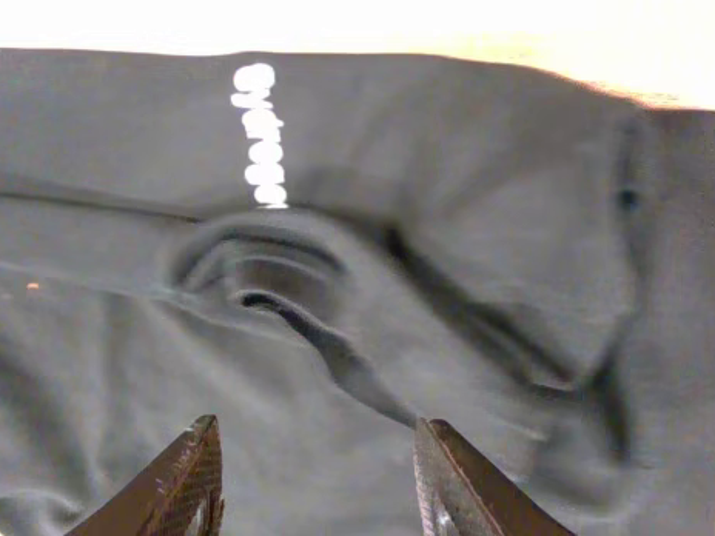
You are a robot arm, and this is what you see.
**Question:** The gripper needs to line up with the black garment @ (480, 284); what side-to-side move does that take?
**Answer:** 60 millimeters right

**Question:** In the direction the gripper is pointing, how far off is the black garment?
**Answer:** About 109 millimeters

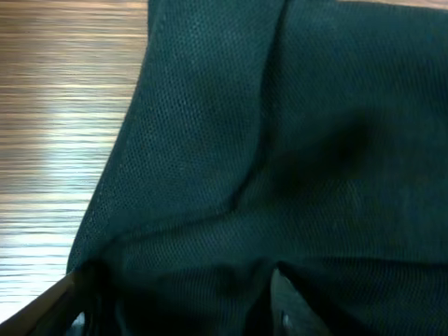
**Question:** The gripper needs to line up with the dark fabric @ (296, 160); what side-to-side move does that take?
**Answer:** 35 millimeters right

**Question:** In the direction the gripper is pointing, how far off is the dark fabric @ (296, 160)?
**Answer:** About 15 millimeters

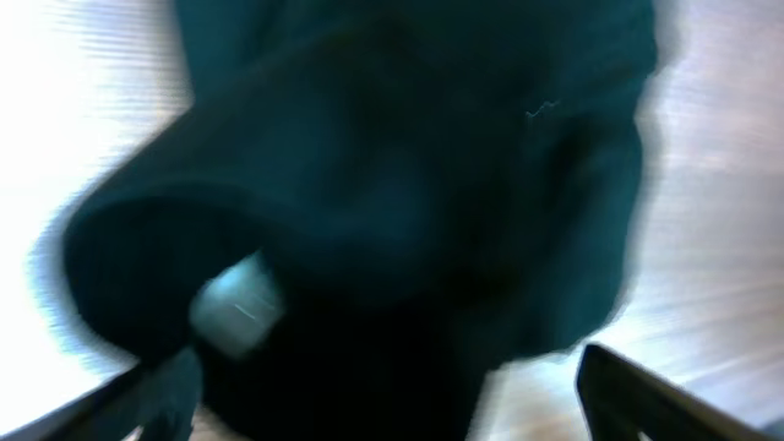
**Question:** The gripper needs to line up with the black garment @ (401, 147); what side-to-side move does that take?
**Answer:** 5 millimeters right

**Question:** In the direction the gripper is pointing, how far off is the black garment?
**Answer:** About 115 millimeters

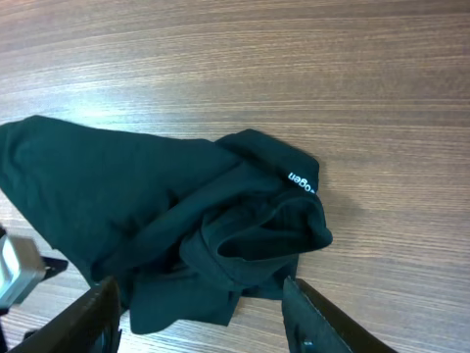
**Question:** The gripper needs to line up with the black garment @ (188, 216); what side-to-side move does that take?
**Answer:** 23 millimeters left

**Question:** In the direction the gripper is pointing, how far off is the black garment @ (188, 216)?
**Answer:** About 225 millimeters

